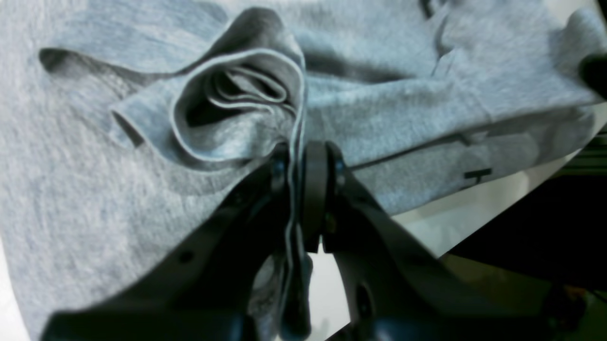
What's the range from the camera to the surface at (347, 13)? 7.7 inches
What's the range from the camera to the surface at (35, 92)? 5.3 inches
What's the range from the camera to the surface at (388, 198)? 7.4 inches
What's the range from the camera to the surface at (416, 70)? 8.2 inches
